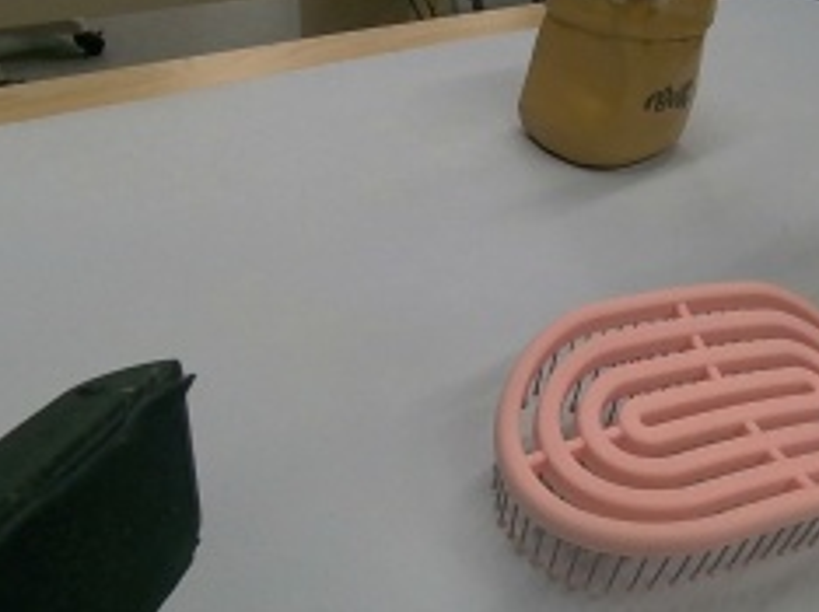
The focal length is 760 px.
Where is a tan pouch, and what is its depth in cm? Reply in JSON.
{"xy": [614, 64], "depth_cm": 32.4}
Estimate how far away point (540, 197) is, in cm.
33.0
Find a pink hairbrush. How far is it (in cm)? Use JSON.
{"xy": [715, 438], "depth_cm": 18.5}
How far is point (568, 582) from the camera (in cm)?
18.3
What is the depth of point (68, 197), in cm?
29.5
